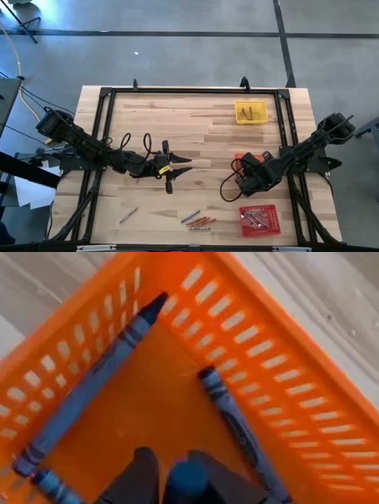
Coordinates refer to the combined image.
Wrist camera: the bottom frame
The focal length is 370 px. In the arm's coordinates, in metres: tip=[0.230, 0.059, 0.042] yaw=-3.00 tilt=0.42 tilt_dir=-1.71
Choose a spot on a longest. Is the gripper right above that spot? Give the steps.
Longest: at (90, 383)
Spot straight below the gripper: (151, 448)
Offset right in the image ≈ -0.026 m
Offset up in the image ≈ 0.027 m
Image right, in the arm's axes = (cos(yaw), sin(yaw)) = (cos(-3.00), sin(-3.00)) = (-0.990, -0.141)
Image up, in the arm's axes = (-sin(yaw), cos(yaw)) = (0.141, -0.990)
Move = offset right * image right + offset up * image up = -0.026 * (-0.990, -0.141) + 0.027 * (0.141, -0.990) = (0.030, -0.023) m
Goal = tip + move = (0.230, 0.059) + (0.030, -0.023) = (0.260, 0.036) m
Distance to move = sqrt(0.030^2 + (-0.023)^2) = 0.038 m
Lined up (within 0.02 m)? 0.038 >= 0.02, so no
